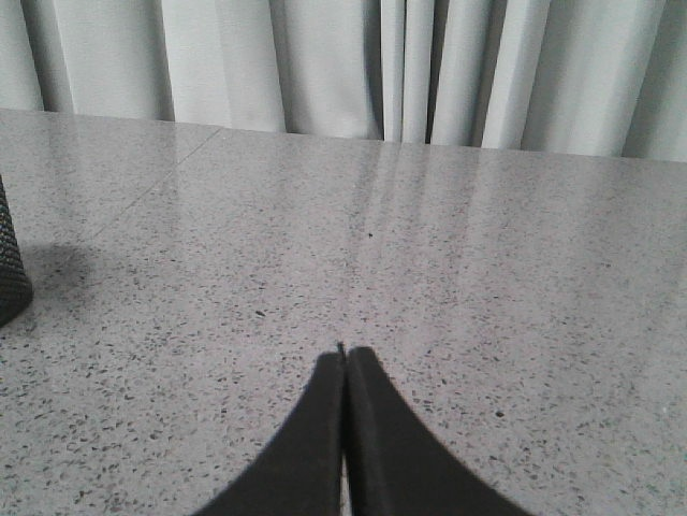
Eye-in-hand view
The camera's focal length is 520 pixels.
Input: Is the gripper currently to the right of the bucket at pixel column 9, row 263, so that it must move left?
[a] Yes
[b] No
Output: [a]
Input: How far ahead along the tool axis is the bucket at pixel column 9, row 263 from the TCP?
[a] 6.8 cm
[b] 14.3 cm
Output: [b]
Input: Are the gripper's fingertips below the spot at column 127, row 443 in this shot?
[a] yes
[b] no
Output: [b]
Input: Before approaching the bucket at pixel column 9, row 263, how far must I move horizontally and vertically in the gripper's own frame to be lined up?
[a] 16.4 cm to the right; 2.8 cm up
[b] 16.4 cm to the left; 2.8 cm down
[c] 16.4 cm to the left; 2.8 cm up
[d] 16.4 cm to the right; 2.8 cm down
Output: [b]
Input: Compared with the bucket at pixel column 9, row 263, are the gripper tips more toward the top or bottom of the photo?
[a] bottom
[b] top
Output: [a]
